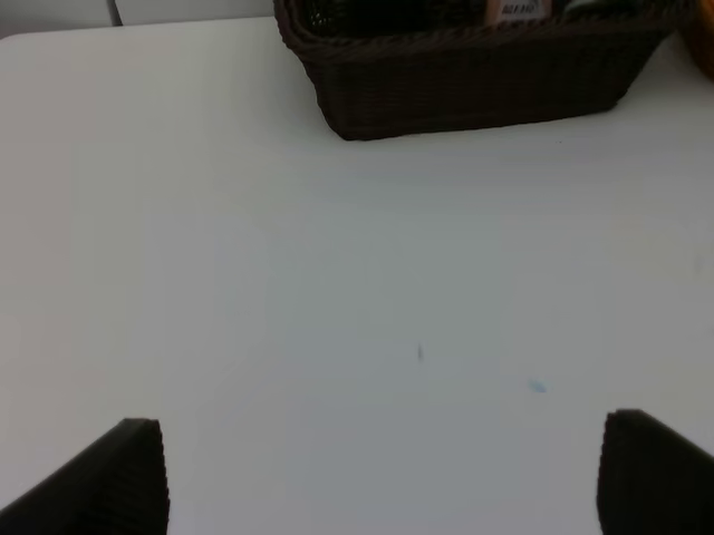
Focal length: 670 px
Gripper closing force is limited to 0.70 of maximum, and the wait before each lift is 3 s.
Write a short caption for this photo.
Gripper view of a white tabletop
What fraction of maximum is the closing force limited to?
0.70 of maximum
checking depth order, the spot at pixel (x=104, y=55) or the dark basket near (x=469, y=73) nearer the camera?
the dark basket near (x=469, y=73)
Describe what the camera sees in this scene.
A mostly bare white surface fills the view, with a few small faint marks on it. At the far side is a dark woven container holding some items, and part of an orange object shows at the top right. Two dark gripper fingers are visible in the bottom corners.
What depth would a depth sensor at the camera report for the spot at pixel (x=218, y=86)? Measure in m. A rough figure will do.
0.58 metres
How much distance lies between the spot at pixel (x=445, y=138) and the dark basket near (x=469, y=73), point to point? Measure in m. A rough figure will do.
0.06 metres
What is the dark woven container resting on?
The white tabletop
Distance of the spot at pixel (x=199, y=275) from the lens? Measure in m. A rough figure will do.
0.46 metres
